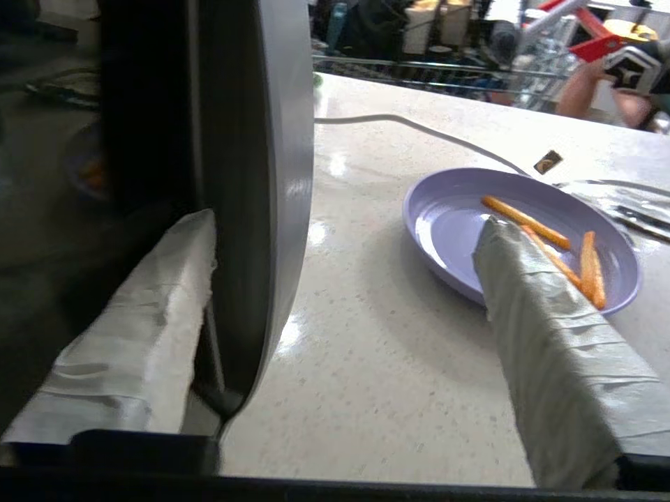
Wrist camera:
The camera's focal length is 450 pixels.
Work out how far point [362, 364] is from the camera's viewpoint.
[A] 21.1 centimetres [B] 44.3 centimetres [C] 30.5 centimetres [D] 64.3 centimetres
[C] 30.5 centimetres
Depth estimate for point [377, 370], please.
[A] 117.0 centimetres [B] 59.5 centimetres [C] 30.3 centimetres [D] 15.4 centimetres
[C] 30.3 centimetres
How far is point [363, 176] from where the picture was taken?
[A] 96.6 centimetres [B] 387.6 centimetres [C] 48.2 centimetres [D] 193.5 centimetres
[C] 48.2 centimetres
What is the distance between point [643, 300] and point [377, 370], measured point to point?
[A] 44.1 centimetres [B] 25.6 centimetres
[B] 25.6 centimetres
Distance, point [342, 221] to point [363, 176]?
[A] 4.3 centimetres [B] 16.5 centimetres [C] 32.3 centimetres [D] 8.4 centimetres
[D] 8.4 centimetres
